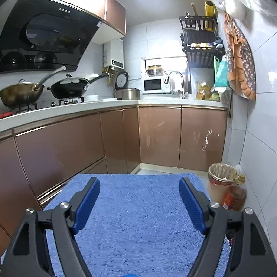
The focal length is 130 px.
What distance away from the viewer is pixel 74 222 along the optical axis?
0.196ft

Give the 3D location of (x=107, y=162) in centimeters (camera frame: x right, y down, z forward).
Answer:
(-23.0, 17.8, 95.9)

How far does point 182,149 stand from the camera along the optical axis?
1281mm

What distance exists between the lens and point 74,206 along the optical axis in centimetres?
7.1

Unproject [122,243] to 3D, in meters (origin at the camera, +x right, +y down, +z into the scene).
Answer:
(-0.042, 0.268, 0.254)

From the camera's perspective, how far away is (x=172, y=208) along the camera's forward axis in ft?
1.207

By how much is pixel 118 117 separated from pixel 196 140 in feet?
2.536

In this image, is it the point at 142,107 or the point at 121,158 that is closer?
the point at 121,158

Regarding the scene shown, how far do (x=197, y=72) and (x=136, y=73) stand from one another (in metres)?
0.886

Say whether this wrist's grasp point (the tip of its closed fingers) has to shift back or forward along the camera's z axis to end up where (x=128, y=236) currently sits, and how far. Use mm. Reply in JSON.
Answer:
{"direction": "forward", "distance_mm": 149}

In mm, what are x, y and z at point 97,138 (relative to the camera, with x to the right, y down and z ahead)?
(-273, -2, 832)

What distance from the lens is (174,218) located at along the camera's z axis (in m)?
0.327

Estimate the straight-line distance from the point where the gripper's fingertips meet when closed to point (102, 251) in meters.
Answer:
0.274

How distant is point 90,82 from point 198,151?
1.165 m

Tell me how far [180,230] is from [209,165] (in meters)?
1.111

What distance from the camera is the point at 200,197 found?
80 millimetres

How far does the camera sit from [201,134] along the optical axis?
3.792 feet

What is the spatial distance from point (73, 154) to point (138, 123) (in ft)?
2.859

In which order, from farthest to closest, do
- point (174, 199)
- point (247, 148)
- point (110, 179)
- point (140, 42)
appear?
point (140, 42)
point (247, 148)
point (110, 179)
point (174, 199)

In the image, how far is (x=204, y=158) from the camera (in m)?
1.204

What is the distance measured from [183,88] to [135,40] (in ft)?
3.691

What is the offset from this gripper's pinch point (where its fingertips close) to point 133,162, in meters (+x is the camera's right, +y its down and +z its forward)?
(-0.056, 0.207, 1.228)

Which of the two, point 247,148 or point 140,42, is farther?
point 140,42

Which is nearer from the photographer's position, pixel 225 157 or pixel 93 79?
pixel 93 79

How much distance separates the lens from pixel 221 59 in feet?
2.925

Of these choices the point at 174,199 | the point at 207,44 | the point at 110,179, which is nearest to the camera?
the point at 174,199

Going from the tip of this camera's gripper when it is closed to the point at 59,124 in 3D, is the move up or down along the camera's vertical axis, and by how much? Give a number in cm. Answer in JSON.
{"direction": "up", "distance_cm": 10.9}
